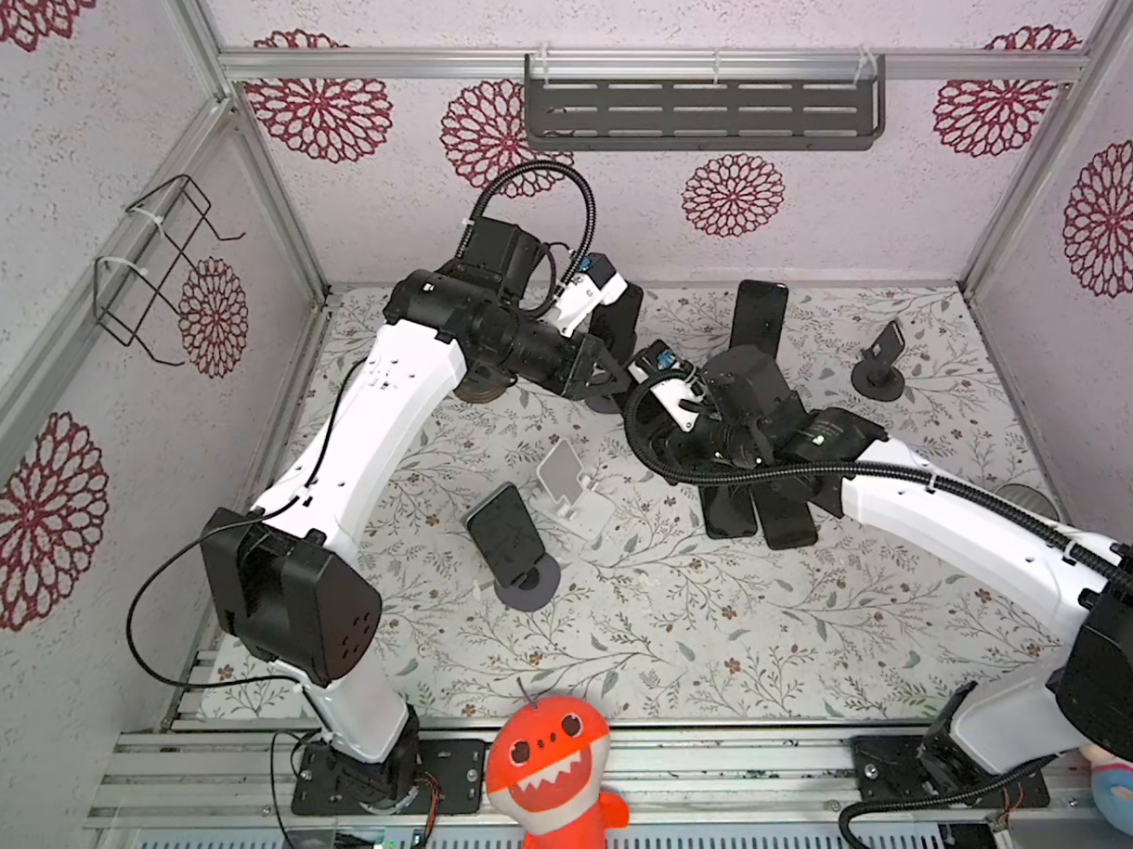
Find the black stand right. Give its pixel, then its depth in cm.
(878, 377), 107.5 cm
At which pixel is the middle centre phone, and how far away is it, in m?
(779, 491), 0.600 m
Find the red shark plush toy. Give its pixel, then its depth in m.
(547, 758), 0.687 m
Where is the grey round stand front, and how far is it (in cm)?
(540, 580), 90.0 cm
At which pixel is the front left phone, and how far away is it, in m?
(503, 531), 1.023 m
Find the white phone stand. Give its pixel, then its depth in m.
(580, 502), 0.945 m
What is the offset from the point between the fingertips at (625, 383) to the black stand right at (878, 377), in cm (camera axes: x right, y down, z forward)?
39.7, 0.4, 32.1
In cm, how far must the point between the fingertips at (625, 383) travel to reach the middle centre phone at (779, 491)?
22.0
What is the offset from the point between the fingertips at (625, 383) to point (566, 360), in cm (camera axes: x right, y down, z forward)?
-5.9, -2.6, -8.1
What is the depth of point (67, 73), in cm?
70.7
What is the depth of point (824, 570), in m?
0.913
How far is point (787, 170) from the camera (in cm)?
111.3
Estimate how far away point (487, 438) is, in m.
1.041
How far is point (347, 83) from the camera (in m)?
0.986
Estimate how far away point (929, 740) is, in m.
0.683
